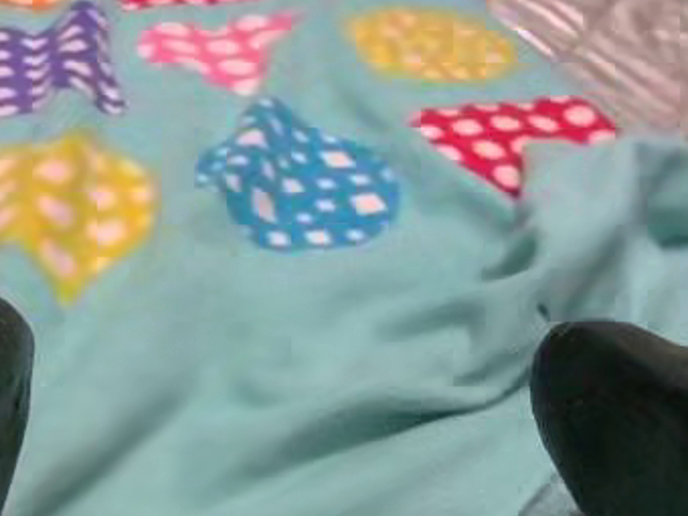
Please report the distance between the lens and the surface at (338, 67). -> Approximately 23.6 inches
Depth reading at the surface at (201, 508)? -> Approximately 11.2 inches
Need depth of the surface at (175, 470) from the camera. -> Approximately 11.6 inches
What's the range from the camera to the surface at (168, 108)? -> Approximately 20.5 inches
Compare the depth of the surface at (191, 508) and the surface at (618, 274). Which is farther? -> The surface at (618, 274)
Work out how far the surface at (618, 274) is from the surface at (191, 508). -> Approximately 8.9 inches
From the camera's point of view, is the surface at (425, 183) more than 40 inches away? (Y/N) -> N
